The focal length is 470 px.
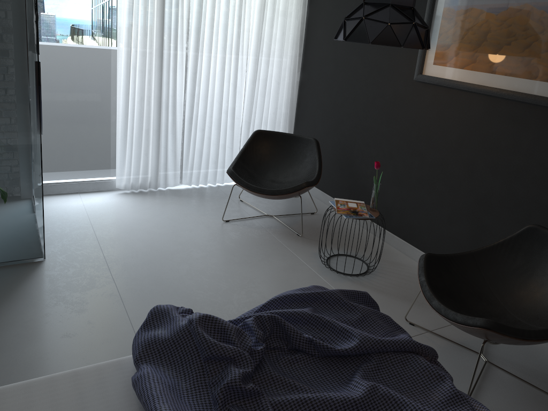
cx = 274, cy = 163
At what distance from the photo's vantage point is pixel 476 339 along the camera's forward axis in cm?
273

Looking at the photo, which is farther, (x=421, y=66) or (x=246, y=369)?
(x=421, y=66)

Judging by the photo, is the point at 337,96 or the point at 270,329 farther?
the point at 337,96

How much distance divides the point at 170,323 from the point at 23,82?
73.3 inches

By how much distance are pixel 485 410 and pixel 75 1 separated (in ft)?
12.8

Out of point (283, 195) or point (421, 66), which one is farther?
point (283, 195)

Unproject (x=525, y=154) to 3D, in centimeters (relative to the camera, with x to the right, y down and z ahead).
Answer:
(150, -5, 281)

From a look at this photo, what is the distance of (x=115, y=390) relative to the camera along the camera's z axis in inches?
59.7

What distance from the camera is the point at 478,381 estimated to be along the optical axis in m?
2.38

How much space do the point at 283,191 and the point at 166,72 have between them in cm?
157

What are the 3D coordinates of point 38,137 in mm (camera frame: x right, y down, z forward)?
(-1422, -157, 2852)

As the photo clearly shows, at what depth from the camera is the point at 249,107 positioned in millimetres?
4738

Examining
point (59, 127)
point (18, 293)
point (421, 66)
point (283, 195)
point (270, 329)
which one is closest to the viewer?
point (270, 329)

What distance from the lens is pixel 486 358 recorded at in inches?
101

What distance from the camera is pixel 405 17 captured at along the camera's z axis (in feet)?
9.08

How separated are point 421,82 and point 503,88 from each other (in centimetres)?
67

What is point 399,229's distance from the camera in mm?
3766

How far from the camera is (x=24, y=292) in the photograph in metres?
2.72

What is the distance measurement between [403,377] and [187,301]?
1574 mm

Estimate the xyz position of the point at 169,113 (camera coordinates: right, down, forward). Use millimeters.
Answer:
(-974, -467, 4400)

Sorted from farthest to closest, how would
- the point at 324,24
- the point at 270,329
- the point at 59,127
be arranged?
the point at 324,24, the point at 59,127, the point at 270,329

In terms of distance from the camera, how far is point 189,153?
458 centimetres

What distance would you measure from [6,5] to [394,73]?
2678 mm
